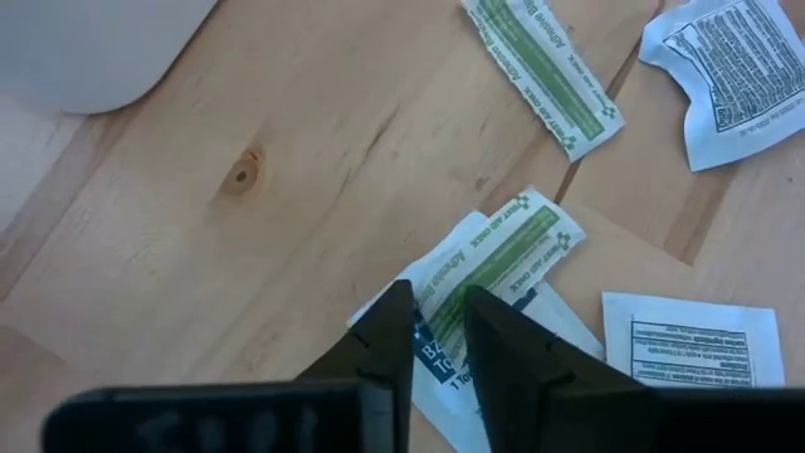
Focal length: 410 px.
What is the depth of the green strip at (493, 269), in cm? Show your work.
True size ≈ 4.9 cm
Endpoints: (432, 331), (552, 210)
Size in the image = √((552 − 432)² + (331 − 210)²) = 170 px
Depth = focal length × true size / size in the image = 410 × 4.9 / 170 = 11.8 cm
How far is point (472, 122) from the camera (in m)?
0.121
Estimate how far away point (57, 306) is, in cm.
11.0
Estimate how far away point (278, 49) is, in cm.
12.1
